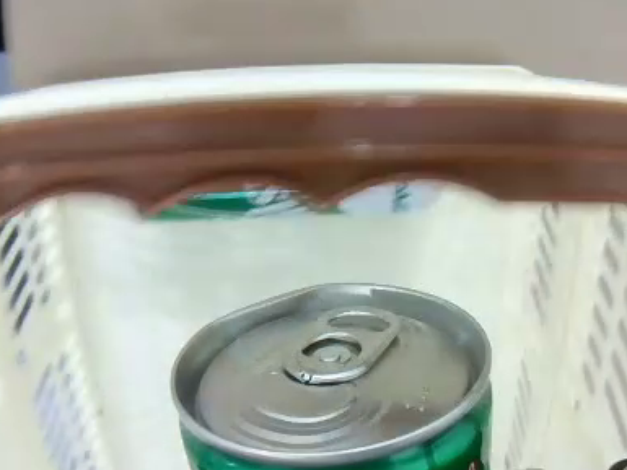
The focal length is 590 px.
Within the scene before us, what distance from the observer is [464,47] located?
10.64 inches

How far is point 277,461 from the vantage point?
96 mm

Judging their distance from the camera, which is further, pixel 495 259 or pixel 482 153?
pixel 495 259

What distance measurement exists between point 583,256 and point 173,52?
0.207 m

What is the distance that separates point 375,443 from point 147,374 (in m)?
0.260

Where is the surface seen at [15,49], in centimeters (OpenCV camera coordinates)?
(-15.7, -10.1, 27.6)

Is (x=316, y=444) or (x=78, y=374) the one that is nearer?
(x=316, y=444)

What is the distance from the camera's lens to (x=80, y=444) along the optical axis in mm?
300

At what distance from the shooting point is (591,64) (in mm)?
269

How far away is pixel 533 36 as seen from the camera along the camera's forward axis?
267mm

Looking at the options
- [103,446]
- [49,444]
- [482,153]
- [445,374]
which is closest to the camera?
[482,153]

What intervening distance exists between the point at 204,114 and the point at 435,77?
0.625 feet

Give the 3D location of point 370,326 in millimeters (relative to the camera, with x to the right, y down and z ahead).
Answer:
(12, 19, 125)

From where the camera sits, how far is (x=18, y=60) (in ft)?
0.912

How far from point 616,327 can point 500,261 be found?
0.123 meters

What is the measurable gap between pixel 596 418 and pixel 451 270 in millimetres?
125

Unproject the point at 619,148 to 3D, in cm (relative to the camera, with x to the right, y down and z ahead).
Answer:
(4.8, -1.4, 8.4)

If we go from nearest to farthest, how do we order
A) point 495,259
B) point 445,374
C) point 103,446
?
1. point 445,374
2. point 495,259
3. point 103,446

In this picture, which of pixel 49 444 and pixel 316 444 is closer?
pixel 316 444

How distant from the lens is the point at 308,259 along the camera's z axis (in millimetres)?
302

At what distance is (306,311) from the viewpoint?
0.132m

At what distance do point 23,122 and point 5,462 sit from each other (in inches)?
7.76

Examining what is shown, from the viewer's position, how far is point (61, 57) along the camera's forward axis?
277mm
